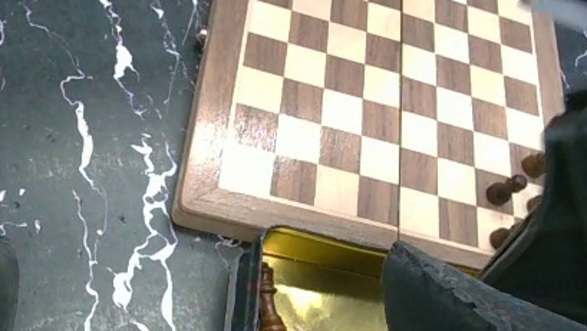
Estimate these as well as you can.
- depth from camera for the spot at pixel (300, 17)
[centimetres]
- 46.3 cm
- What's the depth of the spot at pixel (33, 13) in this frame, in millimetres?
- 412 mm
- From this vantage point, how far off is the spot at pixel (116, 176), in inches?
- 15.1 in
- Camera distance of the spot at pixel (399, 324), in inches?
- 5.5 in
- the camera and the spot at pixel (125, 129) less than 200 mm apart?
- No
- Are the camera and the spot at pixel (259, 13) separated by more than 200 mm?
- Yes
